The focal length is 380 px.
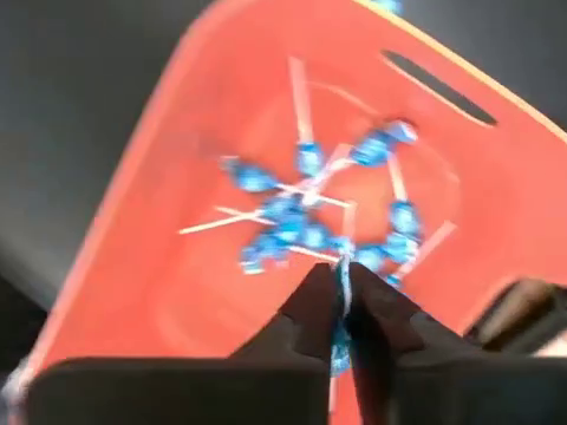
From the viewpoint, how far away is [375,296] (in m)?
0.081

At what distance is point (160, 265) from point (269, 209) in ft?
0.282

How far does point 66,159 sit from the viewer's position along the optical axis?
30.0cm

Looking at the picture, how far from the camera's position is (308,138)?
0.255 meters

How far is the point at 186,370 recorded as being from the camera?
0.036 metres

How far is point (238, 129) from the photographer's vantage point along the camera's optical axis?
9.81 inches

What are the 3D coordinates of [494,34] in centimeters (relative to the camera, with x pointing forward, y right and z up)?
(23.0, 12.9, 10.9)

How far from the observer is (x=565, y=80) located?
22.9 centimetres

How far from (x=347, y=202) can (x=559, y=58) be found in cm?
15.6

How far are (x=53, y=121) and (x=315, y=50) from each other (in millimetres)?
208

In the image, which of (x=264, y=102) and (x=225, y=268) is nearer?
(x=264, y=102)

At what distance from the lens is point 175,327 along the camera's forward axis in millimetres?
293

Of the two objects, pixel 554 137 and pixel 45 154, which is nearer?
pixel 554 137

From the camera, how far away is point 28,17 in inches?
10.88

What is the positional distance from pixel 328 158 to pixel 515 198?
4.45 inches

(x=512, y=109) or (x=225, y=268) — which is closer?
(x=512, y=109)

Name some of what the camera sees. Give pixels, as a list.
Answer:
- blue lollipop (337, 352)

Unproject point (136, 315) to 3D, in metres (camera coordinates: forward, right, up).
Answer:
(0.274, -0.103, -0.073)
